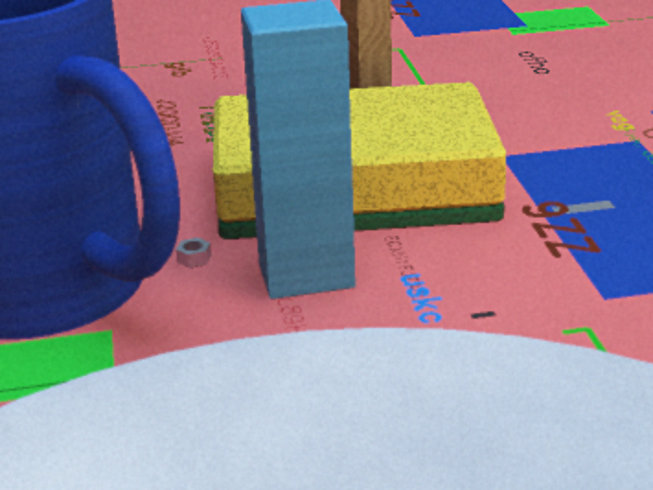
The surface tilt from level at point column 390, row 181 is 90°.
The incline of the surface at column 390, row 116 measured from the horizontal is 0°.
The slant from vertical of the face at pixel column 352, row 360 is 67°.
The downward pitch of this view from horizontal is 29°.
